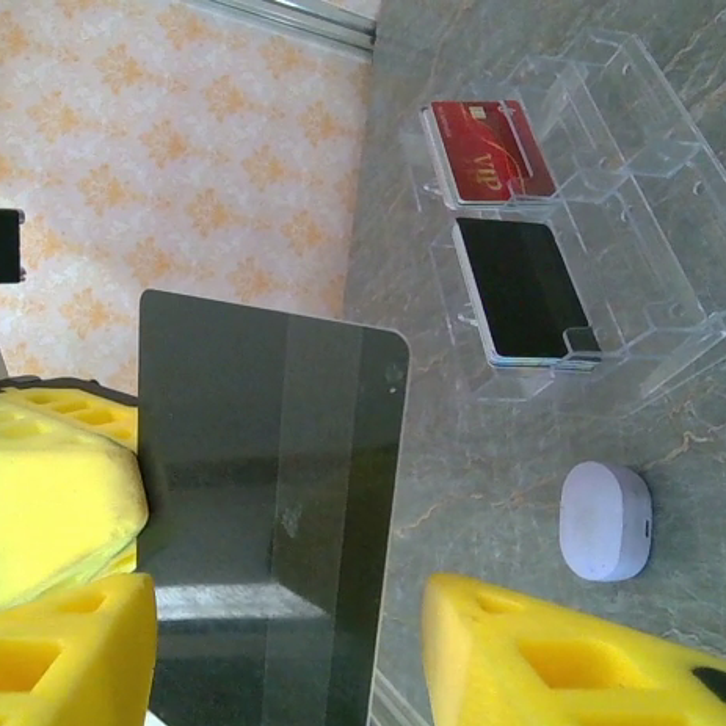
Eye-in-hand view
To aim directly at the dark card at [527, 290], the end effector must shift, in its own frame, down.
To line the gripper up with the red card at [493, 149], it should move 116 millimeters right and 34 millimeters up.
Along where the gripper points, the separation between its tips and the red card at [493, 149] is 297 millimeters.
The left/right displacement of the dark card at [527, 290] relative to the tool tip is 118 millimeters right.
